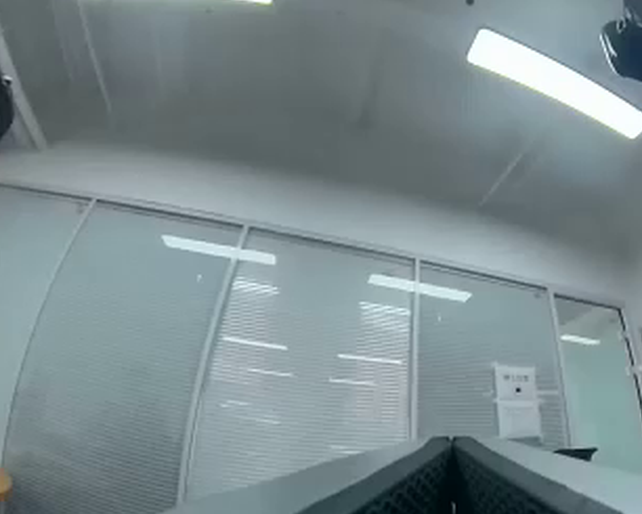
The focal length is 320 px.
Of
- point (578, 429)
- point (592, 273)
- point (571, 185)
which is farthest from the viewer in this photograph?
point (571, 185)

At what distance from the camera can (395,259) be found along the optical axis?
2.037m

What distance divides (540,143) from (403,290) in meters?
1.885

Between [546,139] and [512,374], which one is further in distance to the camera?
[546,139]

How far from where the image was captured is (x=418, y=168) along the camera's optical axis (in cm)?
251.4

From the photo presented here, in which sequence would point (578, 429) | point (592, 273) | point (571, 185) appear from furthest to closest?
point (571, 185) → point (592, 273) → point (578, 429)

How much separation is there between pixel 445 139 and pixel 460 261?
1.223 metres

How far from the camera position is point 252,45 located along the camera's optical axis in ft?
8.154

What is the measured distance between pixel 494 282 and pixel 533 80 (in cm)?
134.8

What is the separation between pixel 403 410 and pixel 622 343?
6.731ft

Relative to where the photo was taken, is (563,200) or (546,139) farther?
(563,200)

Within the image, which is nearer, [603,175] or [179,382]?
[179,382]

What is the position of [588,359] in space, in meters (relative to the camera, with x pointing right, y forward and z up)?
(1.914, 1.687, -0.774)

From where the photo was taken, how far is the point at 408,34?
6.808 feet

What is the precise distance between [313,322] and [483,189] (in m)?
1.827

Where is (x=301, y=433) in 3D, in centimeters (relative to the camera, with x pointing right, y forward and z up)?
(-14.3, 148.8, -84.8)

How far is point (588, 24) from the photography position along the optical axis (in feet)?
4.782

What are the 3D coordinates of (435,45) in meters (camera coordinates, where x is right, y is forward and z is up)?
(0.718, 2.056, 1.608)

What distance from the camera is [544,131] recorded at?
7.107 feet

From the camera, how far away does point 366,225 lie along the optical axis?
7.129 feet

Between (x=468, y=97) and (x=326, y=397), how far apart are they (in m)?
2.413

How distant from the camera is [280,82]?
267.2 cm

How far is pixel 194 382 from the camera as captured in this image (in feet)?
5.290
